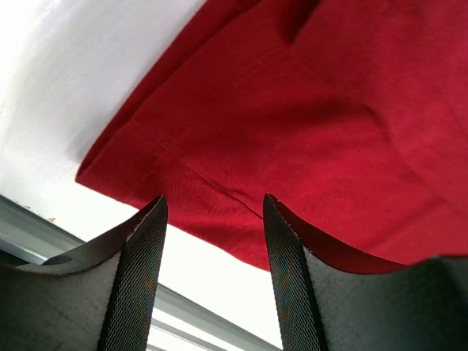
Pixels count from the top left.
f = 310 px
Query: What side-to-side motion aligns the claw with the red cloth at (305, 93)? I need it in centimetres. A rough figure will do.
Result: 4 cm right.
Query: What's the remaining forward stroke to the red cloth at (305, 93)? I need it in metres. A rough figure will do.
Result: 0.03 m.
